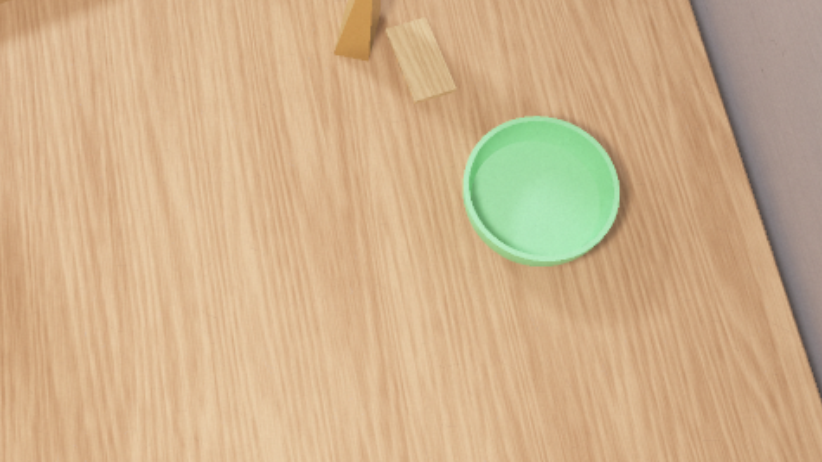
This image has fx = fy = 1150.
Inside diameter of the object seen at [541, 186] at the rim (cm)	10
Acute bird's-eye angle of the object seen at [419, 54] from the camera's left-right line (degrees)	70
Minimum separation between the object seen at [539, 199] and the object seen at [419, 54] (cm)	5
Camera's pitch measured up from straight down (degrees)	20
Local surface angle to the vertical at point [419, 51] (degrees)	90
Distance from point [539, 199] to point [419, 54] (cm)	14
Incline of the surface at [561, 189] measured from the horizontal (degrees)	0
